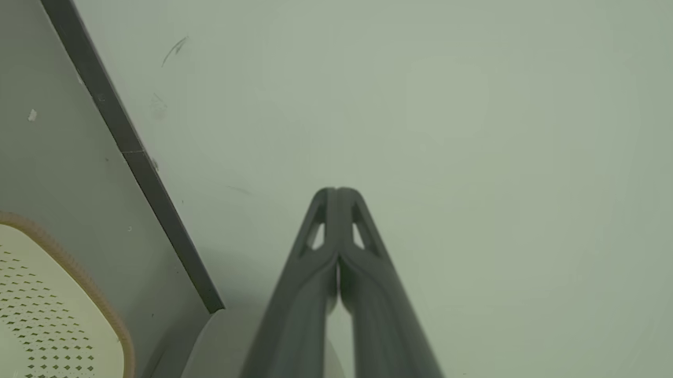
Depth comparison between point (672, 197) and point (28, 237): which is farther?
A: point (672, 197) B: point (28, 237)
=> A
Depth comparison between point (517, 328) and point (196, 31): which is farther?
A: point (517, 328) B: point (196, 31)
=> A
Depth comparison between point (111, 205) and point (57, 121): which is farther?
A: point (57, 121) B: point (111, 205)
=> B
